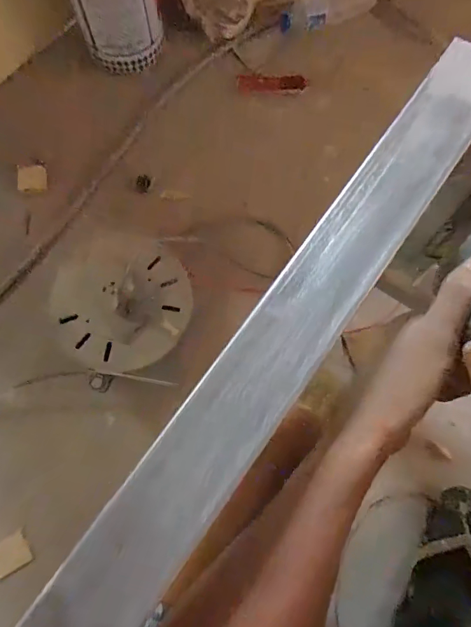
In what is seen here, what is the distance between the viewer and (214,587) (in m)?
0.264

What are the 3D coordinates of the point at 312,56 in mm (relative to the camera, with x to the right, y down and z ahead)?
(171, -568, 917)

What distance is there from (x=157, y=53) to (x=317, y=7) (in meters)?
0.352

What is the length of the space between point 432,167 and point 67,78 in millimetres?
957

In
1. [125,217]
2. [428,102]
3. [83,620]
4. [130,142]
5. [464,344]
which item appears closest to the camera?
[83,620]

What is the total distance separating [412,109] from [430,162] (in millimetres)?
43

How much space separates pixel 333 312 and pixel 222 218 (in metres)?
0.578

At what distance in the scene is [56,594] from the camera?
203mm

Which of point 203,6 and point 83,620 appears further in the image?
point 203,6

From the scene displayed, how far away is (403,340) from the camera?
0.854 ft

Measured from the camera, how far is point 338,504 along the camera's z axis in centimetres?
25.5

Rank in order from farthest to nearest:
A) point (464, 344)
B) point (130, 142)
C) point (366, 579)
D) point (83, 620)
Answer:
point (130, 142) > point (366, 579) > point (464, 344) > point (83, 620)

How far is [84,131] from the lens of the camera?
100.1cm

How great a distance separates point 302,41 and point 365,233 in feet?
2.802

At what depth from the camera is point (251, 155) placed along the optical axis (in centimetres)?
84.0

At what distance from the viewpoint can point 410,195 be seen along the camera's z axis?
25.7 centimetres

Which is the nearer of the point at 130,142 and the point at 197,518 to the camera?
the point at 197,518

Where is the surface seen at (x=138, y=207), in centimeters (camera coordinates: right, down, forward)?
(-17.5, -19.1, 74.9)

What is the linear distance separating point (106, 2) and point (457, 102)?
30.83 inches

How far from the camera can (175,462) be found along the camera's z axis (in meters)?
0.215

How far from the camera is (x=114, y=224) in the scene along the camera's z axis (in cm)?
71.0

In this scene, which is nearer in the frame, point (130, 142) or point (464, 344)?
point (464, 344)

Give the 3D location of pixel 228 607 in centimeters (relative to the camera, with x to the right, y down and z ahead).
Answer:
(-0.4, 17.8, 25.2)
